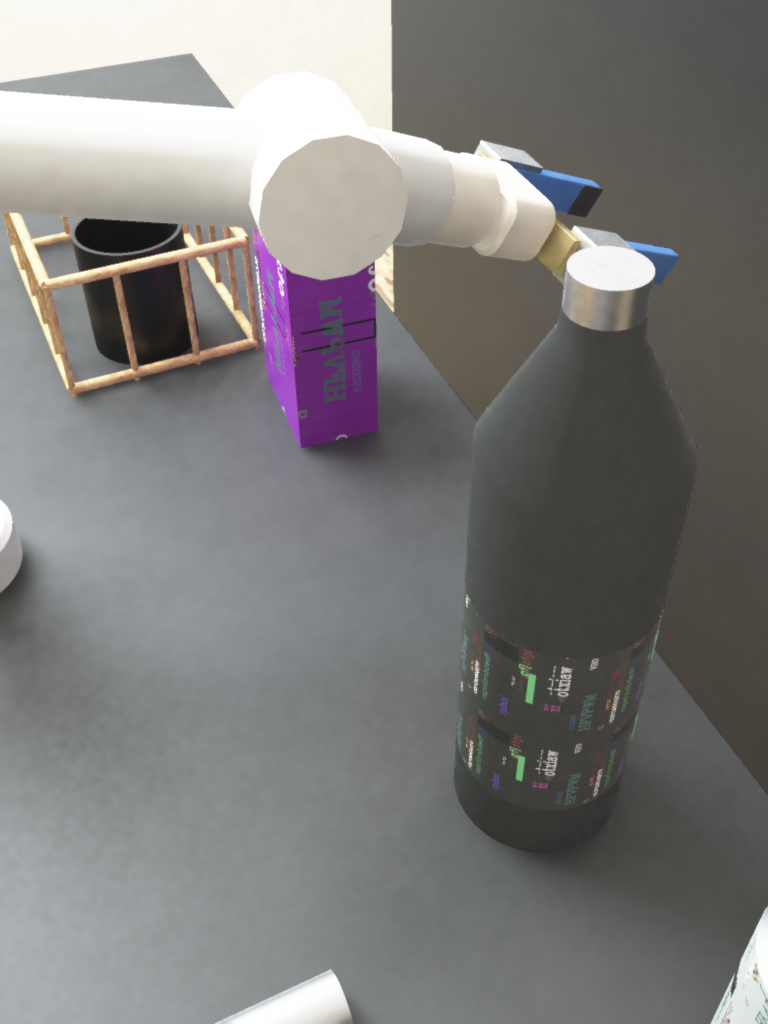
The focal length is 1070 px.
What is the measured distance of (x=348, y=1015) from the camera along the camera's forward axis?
1.535ft

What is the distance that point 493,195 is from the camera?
0.559 m

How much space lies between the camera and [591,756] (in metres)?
0.493

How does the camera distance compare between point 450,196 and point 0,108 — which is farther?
point 450,196

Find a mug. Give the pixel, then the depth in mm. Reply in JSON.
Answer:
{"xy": [140, 288], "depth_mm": 822}

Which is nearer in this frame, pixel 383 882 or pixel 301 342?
pixel 383 882

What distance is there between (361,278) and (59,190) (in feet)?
0.877

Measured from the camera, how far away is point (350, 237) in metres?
0.490

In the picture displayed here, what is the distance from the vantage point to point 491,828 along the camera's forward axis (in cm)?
54.8

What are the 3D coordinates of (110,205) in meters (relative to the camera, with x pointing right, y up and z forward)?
(-0.124, 0.138, 0.483)

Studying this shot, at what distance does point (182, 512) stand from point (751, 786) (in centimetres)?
40.2

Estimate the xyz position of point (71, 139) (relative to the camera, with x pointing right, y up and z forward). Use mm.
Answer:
(-136, 163, 467)

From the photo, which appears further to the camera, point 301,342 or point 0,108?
point 301,342

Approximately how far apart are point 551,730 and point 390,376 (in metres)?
0.435

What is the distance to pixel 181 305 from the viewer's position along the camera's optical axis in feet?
2.808

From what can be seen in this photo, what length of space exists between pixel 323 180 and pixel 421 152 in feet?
0.253

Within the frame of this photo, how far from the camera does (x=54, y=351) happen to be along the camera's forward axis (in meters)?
0.864

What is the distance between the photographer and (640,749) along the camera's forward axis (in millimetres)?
592
